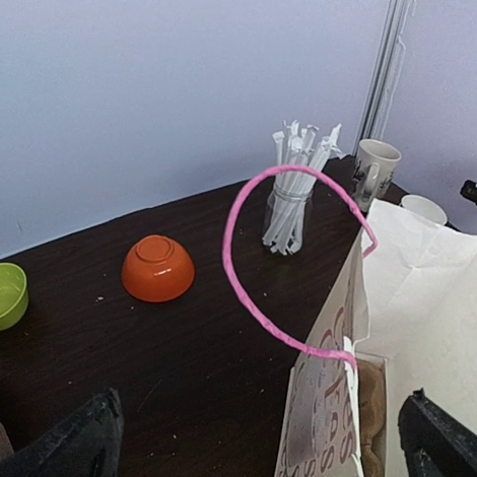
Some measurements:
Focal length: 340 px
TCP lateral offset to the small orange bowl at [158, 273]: left 14.7 cm
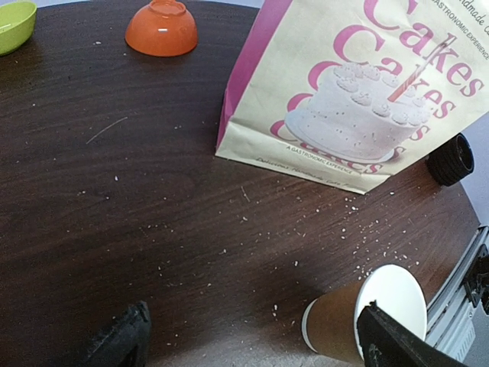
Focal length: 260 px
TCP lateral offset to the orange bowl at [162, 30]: left 12.9 cm
